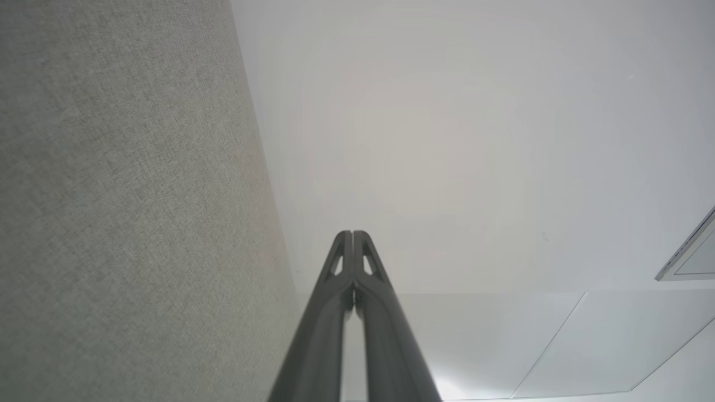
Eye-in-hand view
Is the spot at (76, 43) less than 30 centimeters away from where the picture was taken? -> Yes
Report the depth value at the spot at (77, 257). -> Around 12.1 centimeters
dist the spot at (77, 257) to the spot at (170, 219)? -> Around 6.2 centimeters
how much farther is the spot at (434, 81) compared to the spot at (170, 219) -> Around 25.8 centimeters
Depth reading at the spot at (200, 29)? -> Around 22.9 centimeters
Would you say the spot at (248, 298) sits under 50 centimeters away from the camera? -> Yes
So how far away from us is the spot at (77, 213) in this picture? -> Around 12.1 centimeters
